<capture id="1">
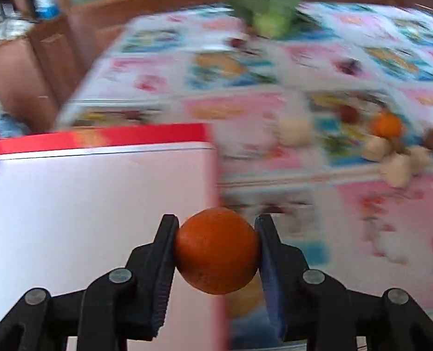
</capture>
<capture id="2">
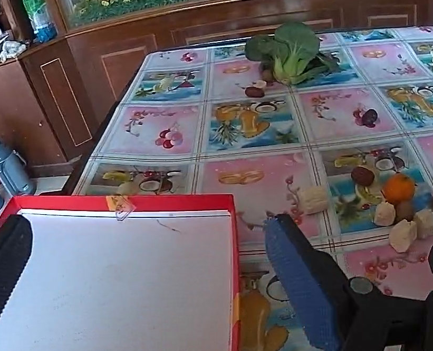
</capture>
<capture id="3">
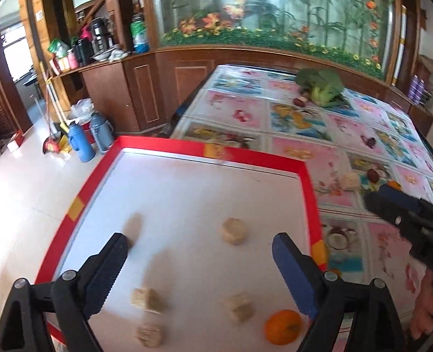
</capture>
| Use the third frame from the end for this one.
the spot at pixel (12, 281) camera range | 6.3 inches |
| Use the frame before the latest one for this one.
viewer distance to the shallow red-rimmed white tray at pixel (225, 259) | 11.0 inches |
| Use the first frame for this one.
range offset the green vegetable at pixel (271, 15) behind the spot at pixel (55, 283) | 9.0 inches |
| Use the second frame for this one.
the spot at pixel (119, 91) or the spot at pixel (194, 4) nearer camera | The spot at pixel (194, 4) |
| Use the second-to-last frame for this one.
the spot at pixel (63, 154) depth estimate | 57.4 inches |
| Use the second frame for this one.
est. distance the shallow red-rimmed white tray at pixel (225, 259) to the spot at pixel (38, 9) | 52.6 inches |
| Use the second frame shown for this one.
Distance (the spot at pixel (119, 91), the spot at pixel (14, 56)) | 19.9 inches |
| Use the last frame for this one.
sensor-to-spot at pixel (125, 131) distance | 55.5 inches |
